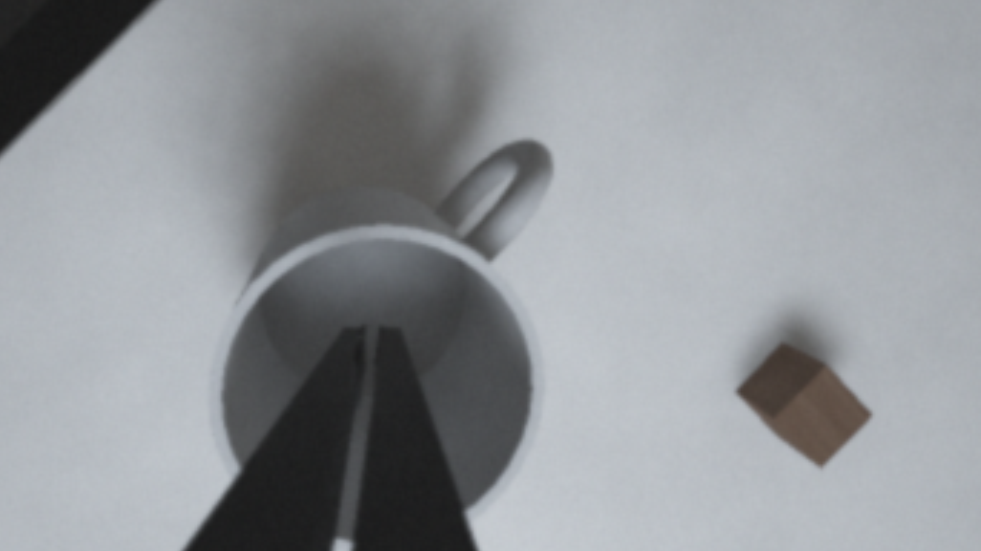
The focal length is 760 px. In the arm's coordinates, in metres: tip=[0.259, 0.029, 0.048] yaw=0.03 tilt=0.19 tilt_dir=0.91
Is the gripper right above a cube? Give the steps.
Cube: pixel (804, 403)
Where the gripper would land: (354, 241)
Gap right in the image ≈ 0.162 m
Gap up in the image ≈ -0.057 m
Image right, in the arm's axes = (cos(yaw), sin(yaw)) = (cos(0.03), sin(0.03)) = (1.000, 0.030)
Image up, in the arm's axes = (-sin(yaw), cos(yaw)) = (-0.030, 1.000)
Move = gap right · image right + gap up · image up = 0.162 · (1.000, 0.030) + (-0.057) · (-0.030, 1.000) = (0.164, -0.052) m
Goal = tip + move = (0.259, 0.029) + (0.164, -0.052) = (0.423, -0.023) m
Distance to move = √(0.164² + (-0.052)²) = 0.172 m
Lined up (within 0.02 m)? 0.172 ≥ 0.02, so no
